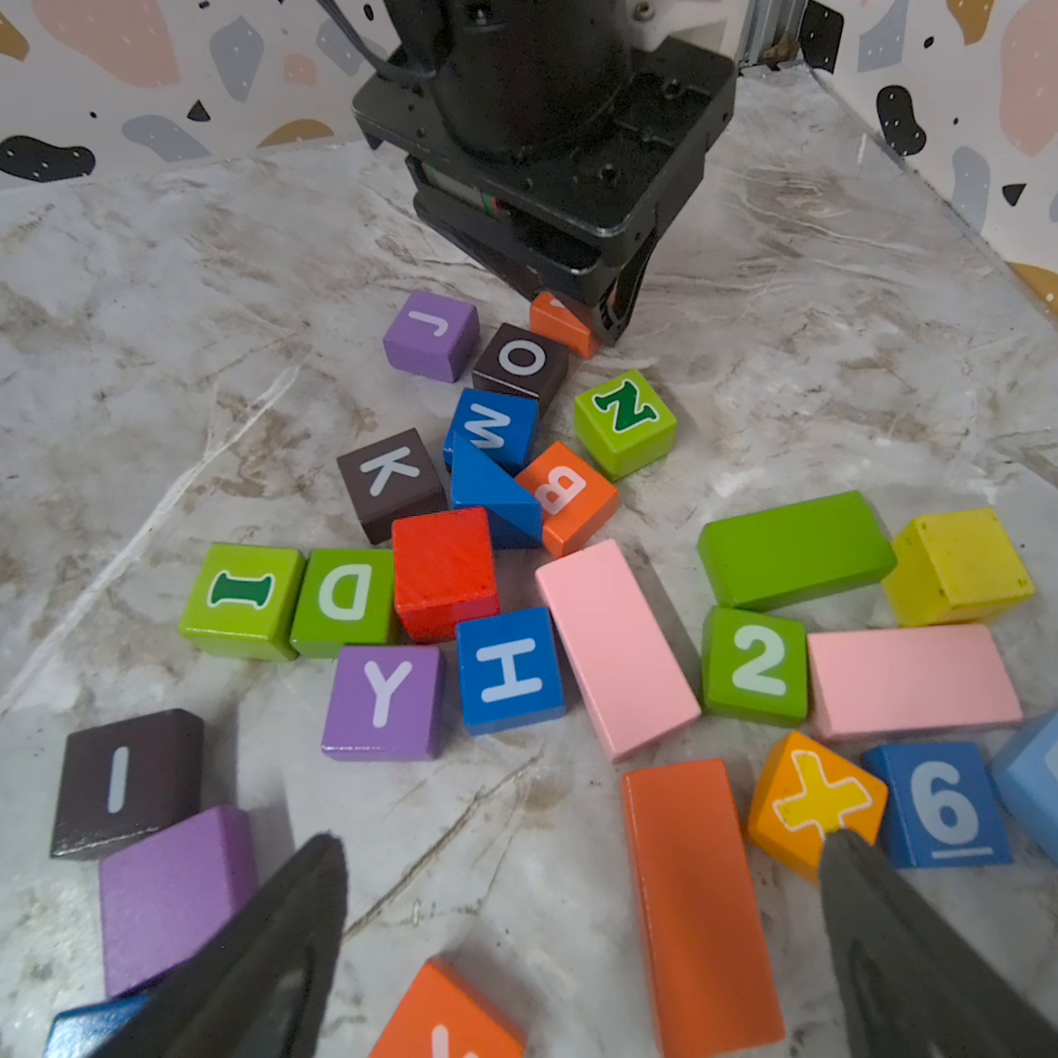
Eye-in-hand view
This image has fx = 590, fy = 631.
[request] When the blue cube at pixel (942, 824) is moved to the green bar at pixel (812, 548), is the motion up or down in the image?
[reply] up
[request] in this photo, which way does the blue cube at pixel (942, 824) have to slide to end up at the block at pixel (700, 920): right or left?
[reply] left
[request] Imagine someone sliding the block at pixel (700, 920) over to the yellow cube at pixel (959, 578). Right or left, in the image?
[reply] right
[request] Camera stays still; the green bar moves. Right or left to be horizontally centred?
[reply] left
[request] Is the green bar narrower than a width of 0.057 m? (yes/no)
[reply] yes
